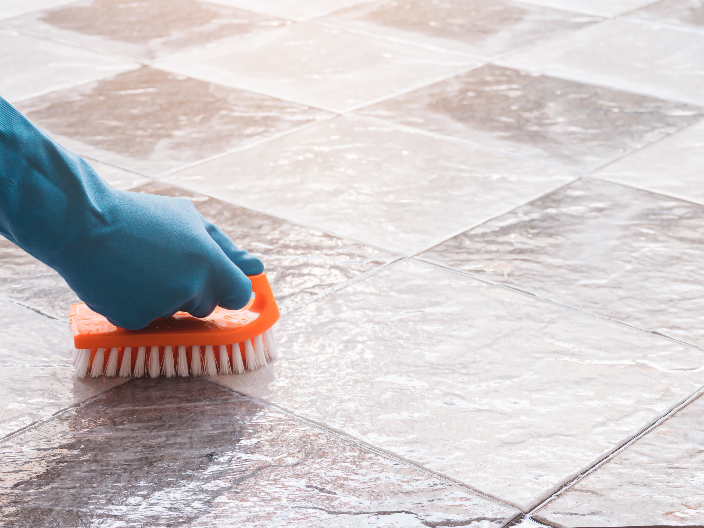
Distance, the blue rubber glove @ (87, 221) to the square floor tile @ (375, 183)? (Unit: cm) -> ~45 centimetres.
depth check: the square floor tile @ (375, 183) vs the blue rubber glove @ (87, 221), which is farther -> The square floor tile.
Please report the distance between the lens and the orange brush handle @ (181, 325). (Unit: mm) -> ~1005 millimetres.
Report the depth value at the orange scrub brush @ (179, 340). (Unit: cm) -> ~99 centimetres.
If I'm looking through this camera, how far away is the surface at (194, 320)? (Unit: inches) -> ~40 inches.
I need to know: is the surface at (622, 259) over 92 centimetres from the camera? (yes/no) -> Yes.
